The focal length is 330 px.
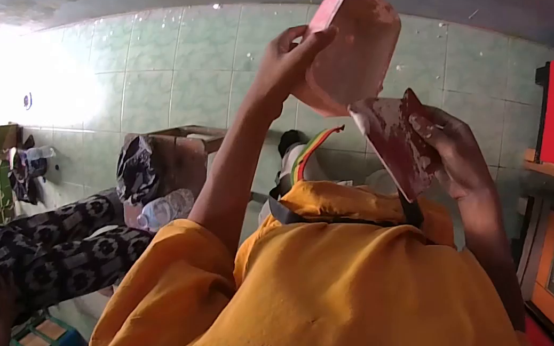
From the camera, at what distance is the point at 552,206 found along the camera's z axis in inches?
38.67

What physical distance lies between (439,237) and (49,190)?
207.7 cm

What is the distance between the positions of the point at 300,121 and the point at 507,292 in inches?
42.02

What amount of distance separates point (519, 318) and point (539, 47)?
132.4 centimetres

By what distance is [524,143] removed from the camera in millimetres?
1102

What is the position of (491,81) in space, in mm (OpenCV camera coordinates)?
(863, -389, 1099)

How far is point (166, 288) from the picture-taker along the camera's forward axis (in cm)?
28.2

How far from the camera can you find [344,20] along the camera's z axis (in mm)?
469

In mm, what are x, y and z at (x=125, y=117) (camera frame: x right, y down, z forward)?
(-754, -259, 1477)

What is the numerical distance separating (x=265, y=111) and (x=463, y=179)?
246 millimetres

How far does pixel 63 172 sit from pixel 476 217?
195.8 cm

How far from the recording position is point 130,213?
94.2cm

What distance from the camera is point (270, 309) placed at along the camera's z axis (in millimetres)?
212

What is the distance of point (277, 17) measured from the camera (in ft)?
4.144

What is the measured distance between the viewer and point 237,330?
196 mm

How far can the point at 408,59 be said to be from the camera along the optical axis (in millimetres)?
1193

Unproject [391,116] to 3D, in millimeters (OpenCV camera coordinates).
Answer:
(134, -67, 368)
